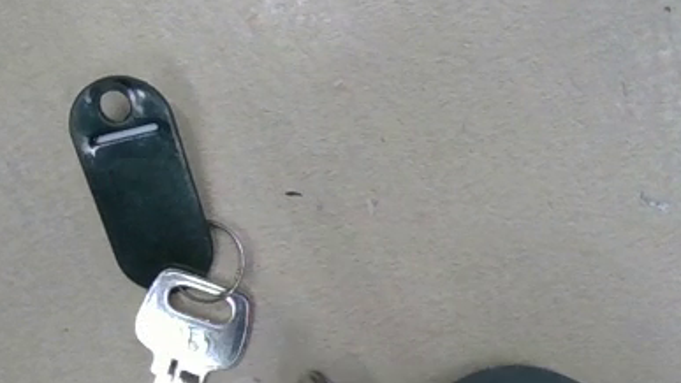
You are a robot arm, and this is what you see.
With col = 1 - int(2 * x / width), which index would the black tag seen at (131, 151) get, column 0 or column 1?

Column 1

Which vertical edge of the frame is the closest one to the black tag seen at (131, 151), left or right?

Left

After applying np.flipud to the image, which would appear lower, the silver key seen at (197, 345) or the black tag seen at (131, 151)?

The black tag

